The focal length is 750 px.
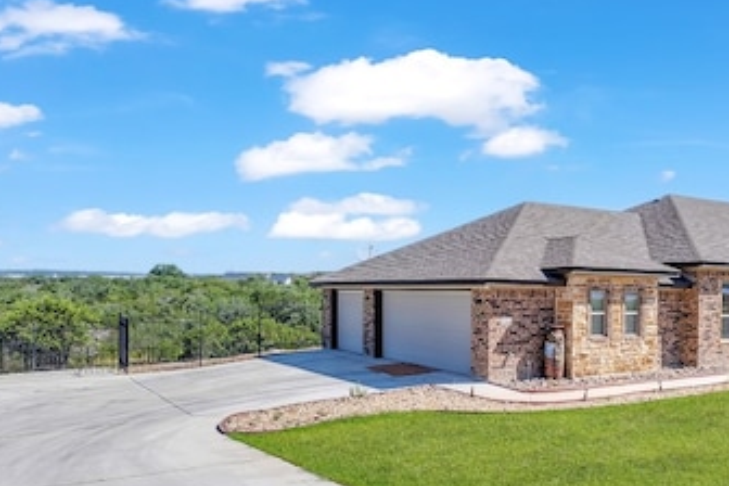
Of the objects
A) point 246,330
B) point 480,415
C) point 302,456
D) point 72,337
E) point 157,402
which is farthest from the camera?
point 246,330

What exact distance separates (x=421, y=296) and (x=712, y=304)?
903 cm

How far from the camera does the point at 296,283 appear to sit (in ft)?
191

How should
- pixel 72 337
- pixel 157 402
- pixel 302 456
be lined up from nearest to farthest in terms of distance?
pixel 302 456
pixel 157 402
pixel 72 337

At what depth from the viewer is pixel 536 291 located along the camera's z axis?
19.6 meters

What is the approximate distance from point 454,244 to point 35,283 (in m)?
62.8

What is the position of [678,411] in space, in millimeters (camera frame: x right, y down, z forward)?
(6394, 3421, 14327)

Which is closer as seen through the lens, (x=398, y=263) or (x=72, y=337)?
(x=398, y=263)

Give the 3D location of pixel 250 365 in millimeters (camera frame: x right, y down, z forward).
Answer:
(-3542, 3927, 24202)

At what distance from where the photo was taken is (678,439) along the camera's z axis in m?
11.6

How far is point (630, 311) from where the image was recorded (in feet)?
66.6

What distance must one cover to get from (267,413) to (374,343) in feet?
31.8

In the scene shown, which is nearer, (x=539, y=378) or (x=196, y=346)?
(x=539, y=378)

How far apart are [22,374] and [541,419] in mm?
17960

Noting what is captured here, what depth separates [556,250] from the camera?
66.4 feet

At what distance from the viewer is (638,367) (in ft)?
66.2

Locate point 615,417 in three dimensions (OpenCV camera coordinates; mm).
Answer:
(4892, 3408, 13873)

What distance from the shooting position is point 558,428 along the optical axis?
42.6ft

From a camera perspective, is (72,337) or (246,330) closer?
(72,337)

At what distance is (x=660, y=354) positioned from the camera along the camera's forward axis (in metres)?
21.6

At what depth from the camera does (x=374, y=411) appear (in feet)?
50.3

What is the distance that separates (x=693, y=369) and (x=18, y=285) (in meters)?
65.8

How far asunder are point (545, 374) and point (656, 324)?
4002 millimetres
